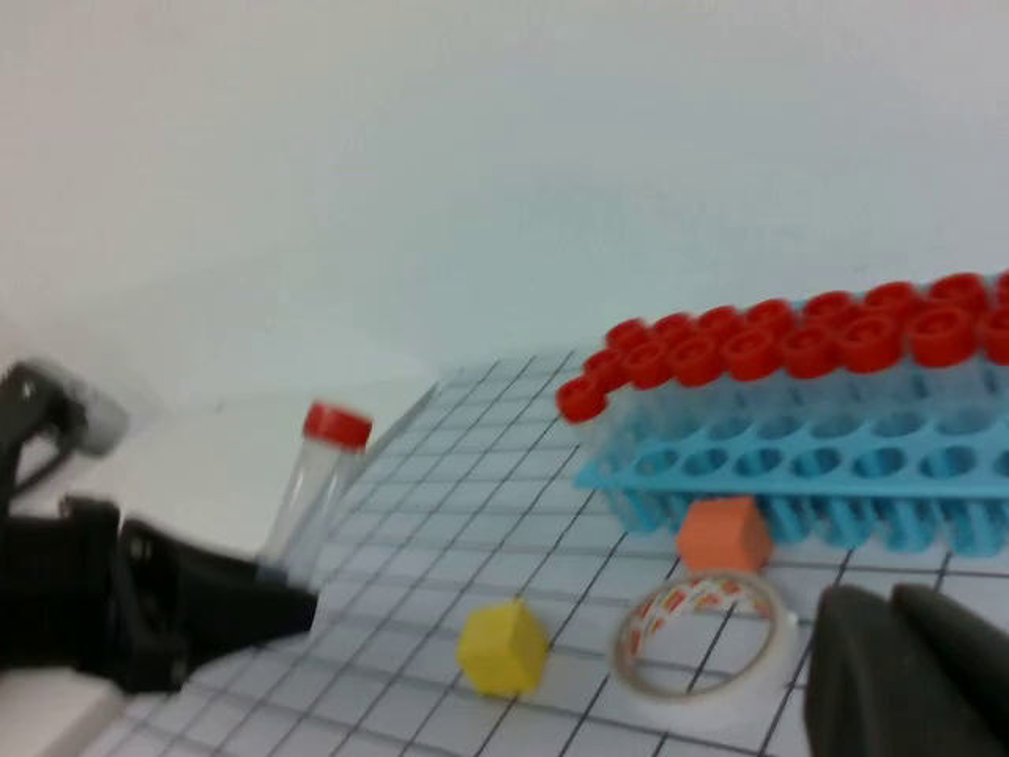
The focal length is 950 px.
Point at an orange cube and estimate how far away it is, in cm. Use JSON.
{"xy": [722, 535], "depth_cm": 44.4}
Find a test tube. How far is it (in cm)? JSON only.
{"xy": [751, 355], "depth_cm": 44.6}
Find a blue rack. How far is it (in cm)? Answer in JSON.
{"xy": [908, 480], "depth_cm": 40.5}
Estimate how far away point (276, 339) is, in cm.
113.6
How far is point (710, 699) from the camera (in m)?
0.410
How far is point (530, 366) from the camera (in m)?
0.873
